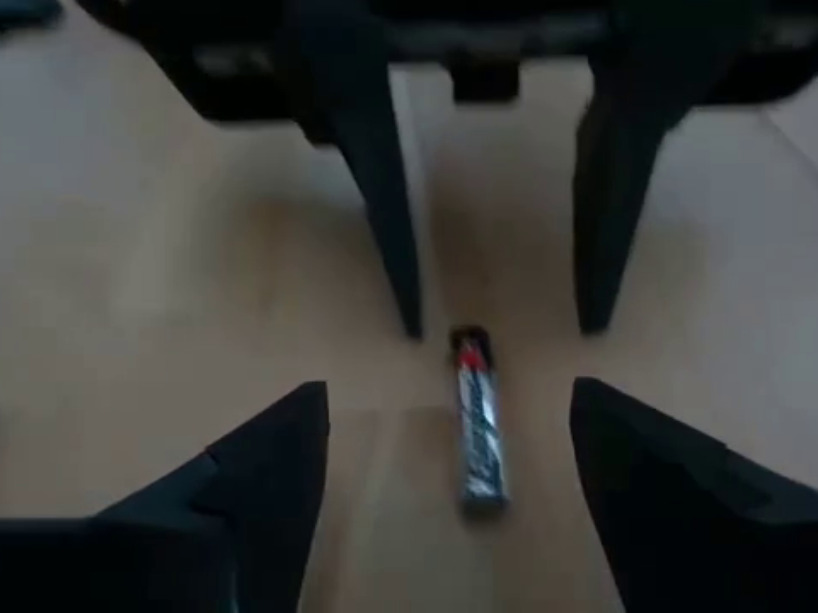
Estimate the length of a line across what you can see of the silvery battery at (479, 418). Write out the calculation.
Physical size ≈ 4.4 cm
Endpoints: (474, 327), (485, 515)
Size in pixels = √((485 - 474)² + (515 - 327)²) = 188 px
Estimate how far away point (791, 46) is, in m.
0.142
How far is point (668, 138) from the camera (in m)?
0.204
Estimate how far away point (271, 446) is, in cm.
7.7
